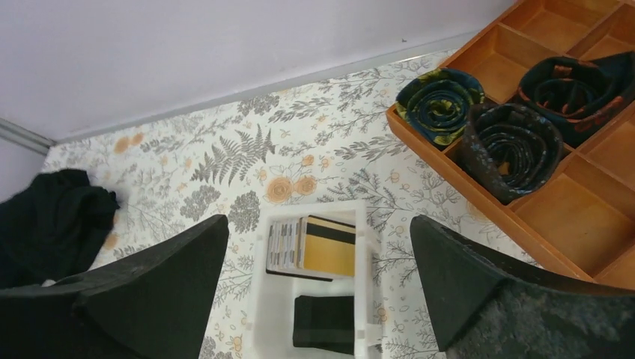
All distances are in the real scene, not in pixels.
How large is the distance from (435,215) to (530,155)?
0.113 meters

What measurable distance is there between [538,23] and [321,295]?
1.400 ft

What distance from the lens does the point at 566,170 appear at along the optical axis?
0.327 metres

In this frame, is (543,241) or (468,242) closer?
(468,242)

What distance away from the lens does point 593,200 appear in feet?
1.042

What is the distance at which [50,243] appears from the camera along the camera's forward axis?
0.517 metres

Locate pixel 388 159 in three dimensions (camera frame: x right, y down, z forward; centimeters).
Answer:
(8.7, -3.0, 41.8)

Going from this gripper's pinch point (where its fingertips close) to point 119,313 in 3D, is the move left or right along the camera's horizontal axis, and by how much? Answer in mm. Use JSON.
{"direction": "left", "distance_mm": 44}

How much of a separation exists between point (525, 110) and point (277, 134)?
32.7cm

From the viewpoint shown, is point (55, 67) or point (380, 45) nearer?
point (380, 45)

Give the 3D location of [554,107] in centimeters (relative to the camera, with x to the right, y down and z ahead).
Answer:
(23.9, -7.8, 32.8)

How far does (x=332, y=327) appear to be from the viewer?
14.01 inches

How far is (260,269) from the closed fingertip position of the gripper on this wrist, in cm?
21.1

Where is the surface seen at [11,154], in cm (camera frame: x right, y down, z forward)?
(-66.4, -6.2, 68.8)

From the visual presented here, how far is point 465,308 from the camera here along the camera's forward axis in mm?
95

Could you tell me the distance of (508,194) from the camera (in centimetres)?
29.0

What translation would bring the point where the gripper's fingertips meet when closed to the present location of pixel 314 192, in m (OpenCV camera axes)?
(-0.007, -0.006, 0.288)

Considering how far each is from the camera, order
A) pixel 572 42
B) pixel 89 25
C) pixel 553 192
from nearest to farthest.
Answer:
pixel 553 192 → pixel 572 42 → pixel 89 25

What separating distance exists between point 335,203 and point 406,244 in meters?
0.101

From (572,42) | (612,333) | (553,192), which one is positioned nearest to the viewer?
(612,333)

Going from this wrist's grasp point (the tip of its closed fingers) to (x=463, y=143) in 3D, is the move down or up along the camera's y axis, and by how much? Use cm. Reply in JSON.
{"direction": "up", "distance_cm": 5.8}

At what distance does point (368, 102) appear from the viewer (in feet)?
1.523

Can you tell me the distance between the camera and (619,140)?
33.0 cm

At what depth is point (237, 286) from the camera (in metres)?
0.423

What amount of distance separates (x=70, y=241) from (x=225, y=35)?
41.2 centimetres

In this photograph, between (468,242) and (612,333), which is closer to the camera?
(612,333)

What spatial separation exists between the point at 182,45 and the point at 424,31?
35.8cm
